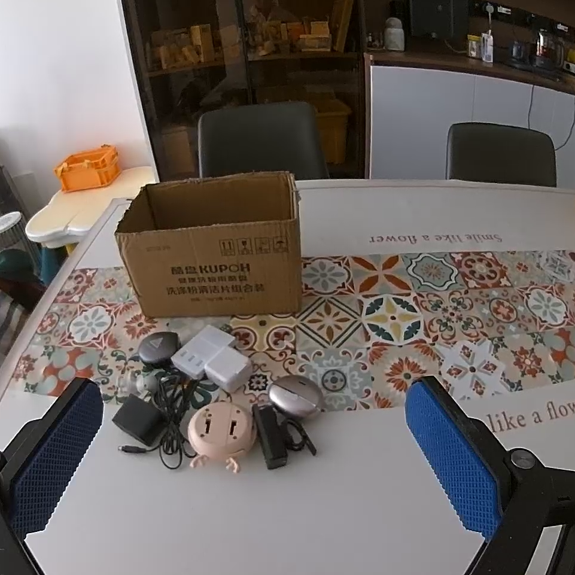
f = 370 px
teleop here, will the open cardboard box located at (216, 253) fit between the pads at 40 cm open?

yes

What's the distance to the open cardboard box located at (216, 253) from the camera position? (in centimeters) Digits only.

45.2

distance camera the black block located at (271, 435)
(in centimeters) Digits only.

34.7

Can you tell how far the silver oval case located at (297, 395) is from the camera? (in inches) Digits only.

14.9

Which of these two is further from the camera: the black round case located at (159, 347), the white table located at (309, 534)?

black round case

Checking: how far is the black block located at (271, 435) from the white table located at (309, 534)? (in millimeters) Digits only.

110

